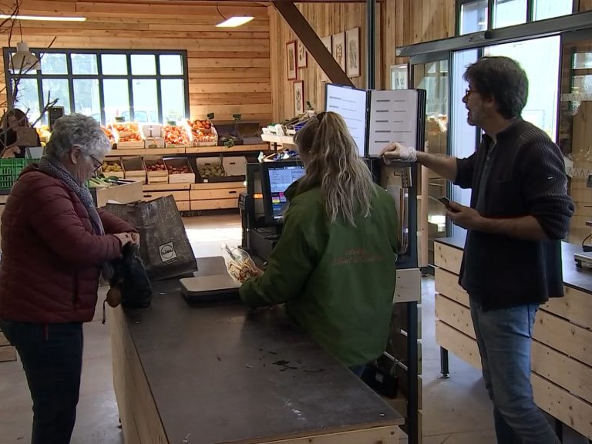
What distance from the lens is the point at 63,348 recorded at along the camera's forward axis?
2.37 m

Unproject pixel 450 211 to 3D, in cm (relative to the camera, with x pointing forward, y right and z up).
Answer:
(230, 53, 4)

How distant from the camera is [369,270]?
7.35 feet

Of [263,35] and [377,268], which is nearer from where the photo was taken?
[377,268]

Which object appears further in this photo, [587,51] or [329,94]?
[587,51]

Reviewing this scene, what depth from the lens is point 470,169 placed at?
2666 millimetres

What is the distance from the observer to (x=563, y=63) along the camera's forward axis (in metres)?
5.00

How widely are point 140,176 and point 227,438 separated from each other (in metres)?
8.96

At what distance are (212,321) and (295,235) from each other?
1.44ft

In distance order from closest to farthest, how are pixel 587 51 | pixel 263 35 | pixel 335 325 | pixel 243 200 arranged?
pixel 335 325
pixel 243 200
pixel 587 51
pixel 263 35

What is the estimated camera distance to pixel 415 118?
262 cm

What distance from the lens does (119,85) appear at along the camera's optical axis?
11.5 meters

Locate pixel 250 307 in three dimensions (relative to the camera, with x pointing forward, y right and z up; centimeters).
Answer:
(236, -16, -30)

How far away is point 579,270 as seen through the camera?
3159 millimetres

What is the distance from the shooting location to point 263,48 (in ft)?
39.4

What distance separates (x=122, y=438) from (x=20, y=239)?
4.83 ft

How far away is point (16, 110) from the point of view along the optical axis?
6.46 meters

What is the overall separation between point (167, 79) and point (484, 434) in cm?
953

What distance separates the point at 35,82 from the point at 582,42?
8.98 meters

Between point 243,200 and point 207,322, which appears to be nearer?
point 207,322

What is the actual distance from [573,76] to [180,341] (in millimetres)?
4004

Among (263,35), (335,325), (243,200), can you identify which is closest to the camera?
(335,325)

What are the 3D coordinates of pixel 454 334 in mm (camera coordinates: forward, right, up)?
(3926, 924, -654)
